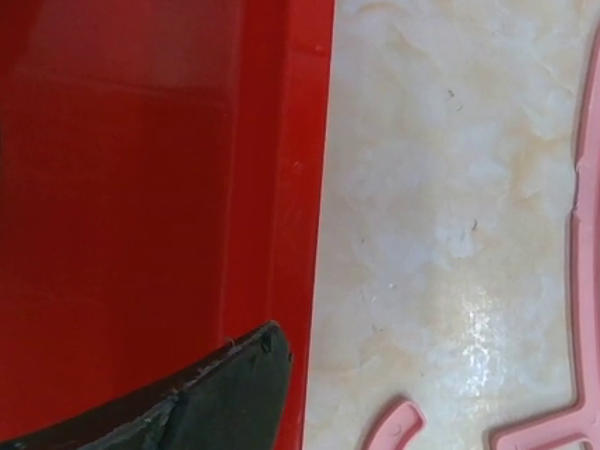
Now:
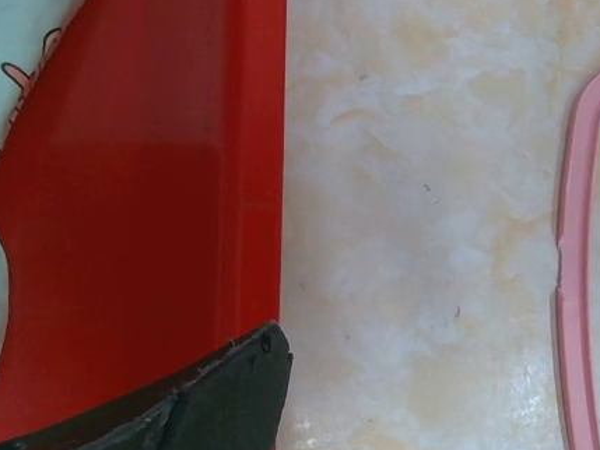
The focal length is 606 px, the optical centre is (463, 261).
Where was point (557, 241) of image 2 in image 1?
[575, 162]
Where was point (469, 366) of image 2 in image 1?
[483, 282]
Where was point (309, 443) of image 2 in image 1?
[319, 350]
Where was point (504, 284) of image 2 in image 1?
[521, 201]
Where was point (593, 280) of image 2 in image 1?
out of view
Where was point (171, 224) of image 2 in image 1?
[182, 100]
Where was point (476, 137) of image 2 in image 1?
[502, 47]
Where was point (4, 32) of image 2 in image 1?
out of view
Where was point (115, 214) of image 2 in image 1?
[120, 82]
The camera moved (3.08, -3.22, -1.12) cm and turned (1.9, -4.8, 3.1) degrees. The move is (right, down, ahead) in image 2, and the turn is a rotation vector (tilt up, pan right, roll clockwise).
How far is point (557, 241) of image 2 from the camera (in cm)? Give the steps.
Same point in image 1: (575, 162)
Lens distortion: small
With the camera's turn undone = (575, 162) rotated by (-1.9, 4.8, -3.1) degrees = (623, 173)
Shift in y = 173 − 241 = -68 px
Pixels from centre = 173 − 261 = -88 px
Depth = (focal length × move down − pixels from centre × move ahead) / shift = (606 × (-3.22) − (-88) × (-1.12)) / (-68) = (-1951.32 − 98.56) / (-68) = -2049.88 / (-68) = 30.1 cm
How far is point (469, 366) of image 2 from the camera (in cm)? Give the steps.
Same point in image 1: (483, 282)
Lens distortion: small
With the camera's turn undone = (483, 282) rotated by (-1.9, 4.8, -3.1) degrees = (536, 300)
Shift in x = 536 − 469 = 67 px
Pixels from centre = 536 − 463 = 73 px
Depth = (focal length × move right − pixels from centre × move ahead) / shift = (606 × 3.08 − 73 × (-1.12)) / 67 = (1866.48 − (-81.76)) / 67 = 1948.24 / 67 = 29.1 cm
